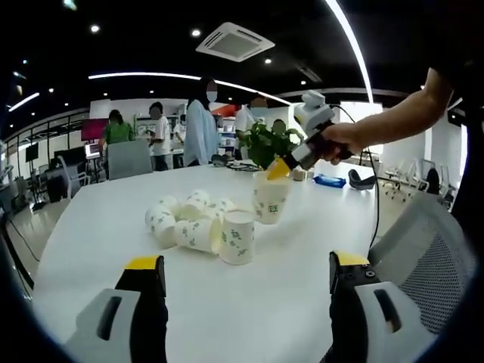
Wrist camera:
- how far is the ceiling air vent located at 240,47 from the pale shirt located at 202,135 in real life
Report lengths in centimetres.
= 189.5
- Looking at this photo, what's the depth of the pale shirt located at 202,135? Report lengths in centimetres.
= 140.4
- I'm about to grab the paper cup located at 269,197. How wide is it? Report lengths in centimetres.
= 6.1
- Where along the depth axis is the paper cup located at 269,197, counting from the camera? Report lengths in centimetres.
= 27.5
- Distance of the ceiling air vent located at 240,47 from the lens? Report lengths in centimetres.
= 195.0
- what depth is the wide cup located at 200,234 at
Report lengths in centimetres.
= 26.9
